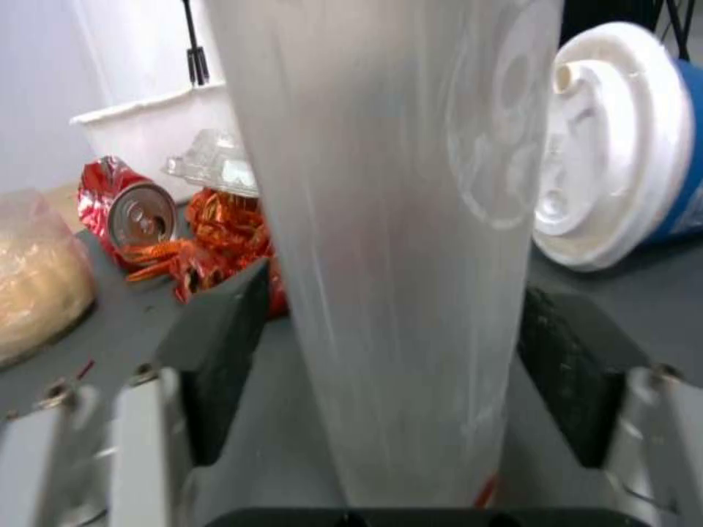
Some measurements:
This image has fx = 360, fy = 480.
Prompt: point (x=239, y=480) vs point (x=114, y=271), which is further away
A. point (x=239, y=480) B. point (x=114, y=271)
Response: B.

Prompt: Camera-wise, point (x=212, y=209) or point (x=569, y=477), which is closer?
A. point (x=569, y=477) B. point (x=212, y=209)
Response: A.

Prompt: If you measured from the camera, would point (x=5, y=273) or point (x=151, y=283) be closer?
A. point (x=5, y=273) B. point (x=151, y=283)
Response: A.

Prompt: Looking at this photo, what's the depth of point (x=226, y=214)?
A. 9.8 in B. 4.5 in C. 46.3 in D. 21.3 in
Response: A.

